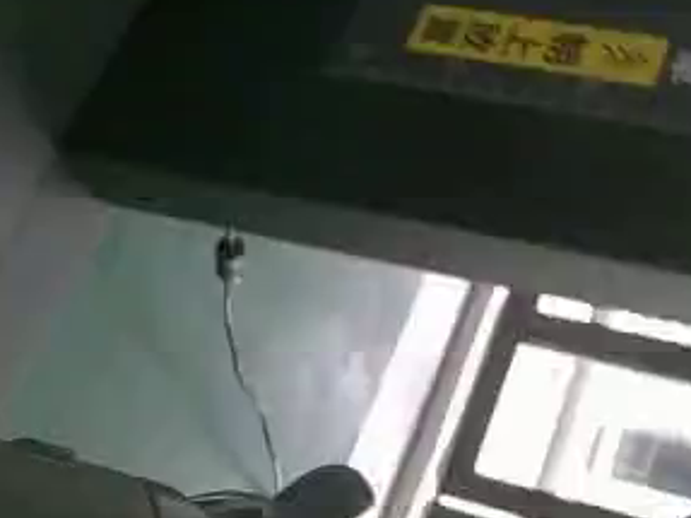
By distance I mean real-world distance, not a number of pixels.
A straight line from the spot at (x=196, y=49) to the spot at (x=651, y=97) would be 6 in long.
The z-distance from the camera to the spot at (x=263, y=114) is 13 in.
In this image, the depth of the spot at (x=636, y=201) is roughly 11 in.
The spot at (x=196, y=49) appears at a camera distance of 14 in.
